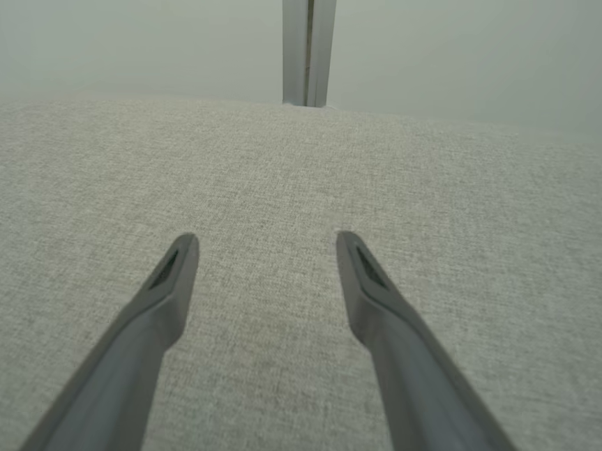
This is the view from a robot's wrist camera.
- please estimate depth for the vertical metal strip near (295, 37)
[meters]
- 0.526 meters.
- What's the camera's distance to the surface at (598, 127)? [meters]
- 0.534 meters.
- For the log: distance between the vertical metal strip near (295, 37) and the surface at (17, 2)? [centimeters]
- 53.5 centimeters.
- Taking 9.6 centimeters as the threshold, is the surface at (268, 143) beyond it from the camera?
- Yes.
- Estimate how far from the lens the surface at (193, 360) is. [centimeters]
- 11.5 centimeters.
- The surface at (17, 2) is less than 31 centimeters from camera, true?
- No.
